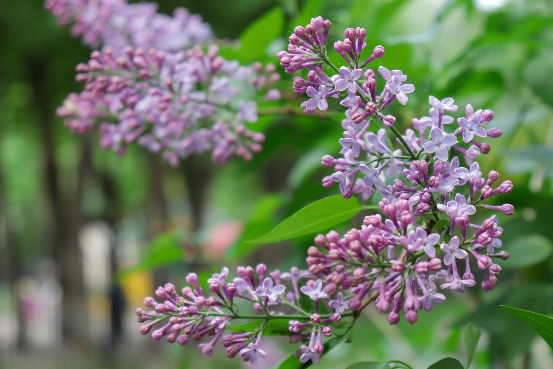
the pointed green leaf @ <313, 218> distance to camera (mm):
337
object width the four-petaled flower @ <440, 143> (mm):
13
estimated depth of the four-petaled flower @ <440, 143> (mm):
316
3D dist the pointed green leaf @ <313, 218> to the four-petaled flower @ <440, 143> (mm):
63
